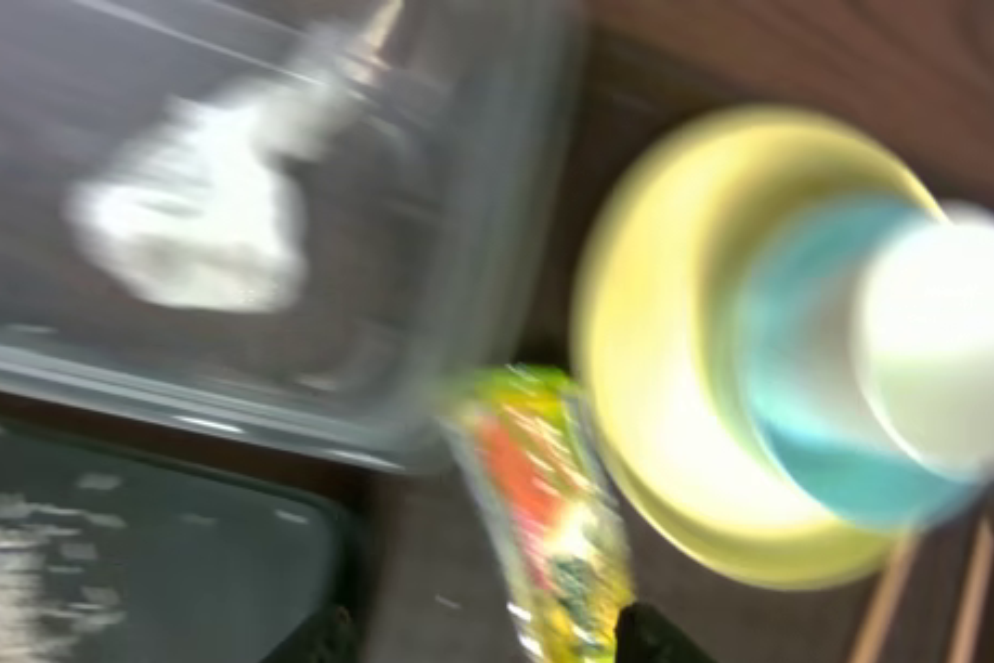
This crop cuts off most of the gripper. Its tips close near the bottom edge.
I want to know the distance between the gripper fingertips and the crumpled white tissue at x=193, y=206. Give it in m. 0.178
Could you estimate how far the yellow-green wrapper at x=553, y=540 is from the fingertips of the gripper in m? 0.183
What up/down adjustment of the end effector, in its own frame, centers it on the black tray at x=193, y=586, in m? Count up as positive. -0.097
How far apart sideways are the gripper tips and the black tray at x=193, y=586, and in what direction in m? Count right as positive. -0.099
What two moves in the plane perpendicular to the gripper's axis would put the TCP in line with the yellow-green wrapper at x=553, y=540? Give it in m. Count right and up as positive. 0.029, -0.100
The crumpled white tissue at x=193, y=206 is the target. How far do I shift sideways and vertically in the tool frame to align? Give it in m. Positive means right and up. -0.089, 0.027
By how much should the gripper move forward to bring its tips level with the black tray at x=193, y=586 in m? 0.120
